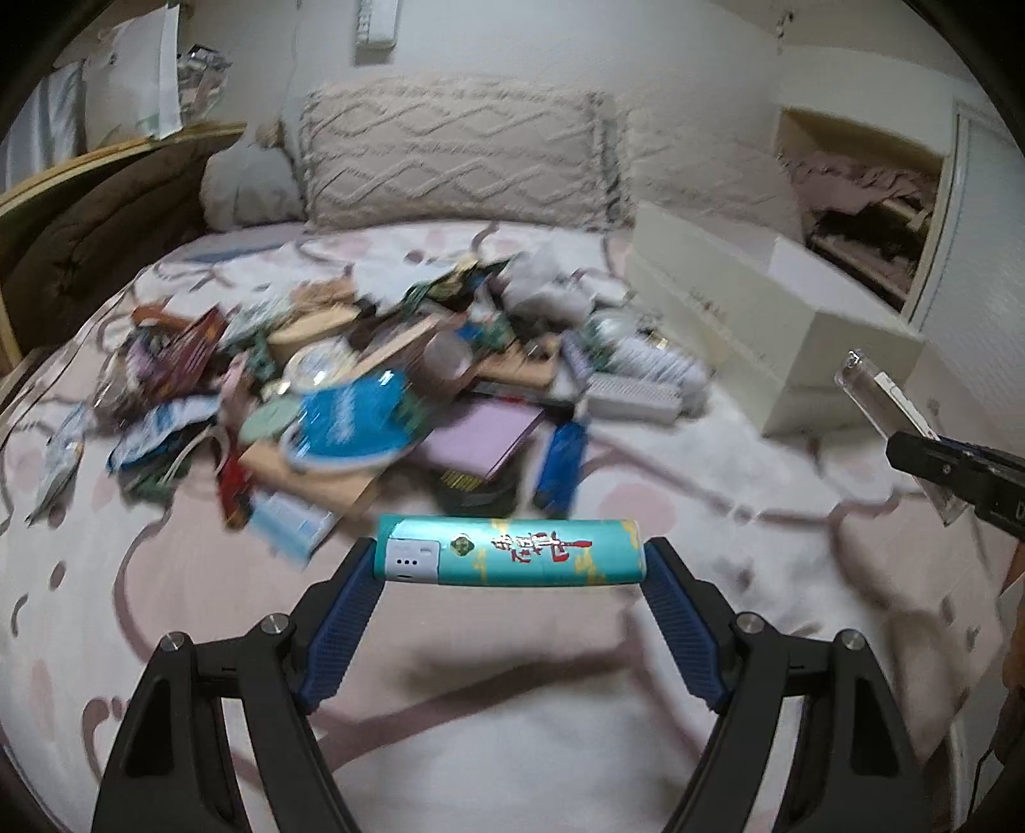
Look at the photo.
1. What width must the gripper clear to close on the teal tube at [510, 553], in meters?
0.019 meters
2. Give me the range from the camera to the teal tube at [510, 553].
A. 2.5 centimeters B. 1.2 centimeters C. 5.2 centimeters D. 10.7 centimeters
D
